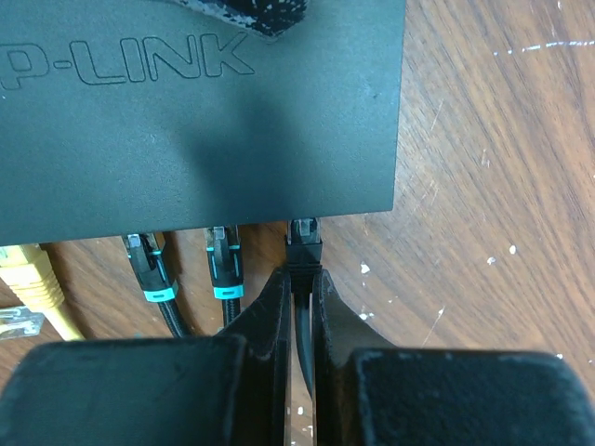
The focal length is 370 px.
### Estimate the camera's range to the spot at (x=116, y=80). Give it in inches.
3.7 inches

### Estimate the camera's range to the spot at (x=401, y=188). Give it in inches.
5.7 inches

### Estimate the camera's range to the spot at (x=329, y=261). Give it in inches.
6.1 inches

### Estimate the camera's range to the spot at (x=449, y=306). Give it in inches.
6.8 inches

